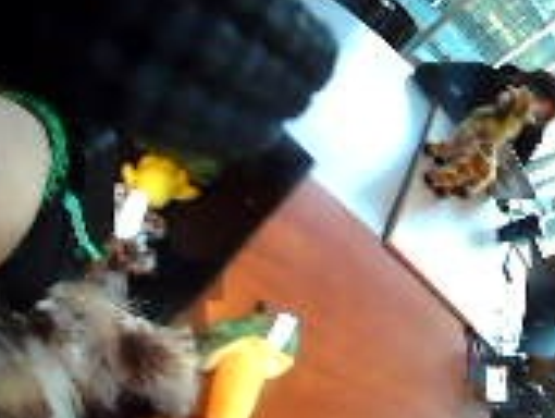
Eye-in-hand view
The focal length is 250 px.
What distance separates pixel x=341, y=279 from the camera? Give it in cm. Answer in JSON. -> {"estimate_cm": 42.9}
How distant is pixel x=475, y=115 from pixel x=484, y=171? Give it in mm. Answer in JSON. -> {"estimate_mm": 162}
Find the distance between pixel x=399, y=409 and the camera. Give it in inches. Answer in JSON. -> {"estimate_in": 14.6}
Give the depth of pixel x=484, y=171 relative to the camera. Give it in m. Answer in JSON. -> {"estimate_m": 0.434}
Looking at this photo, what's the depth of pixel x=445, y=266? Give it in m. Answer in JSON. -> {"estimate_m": 0.522}
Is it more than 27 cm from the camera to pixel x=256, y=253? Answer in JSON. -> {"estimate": true}
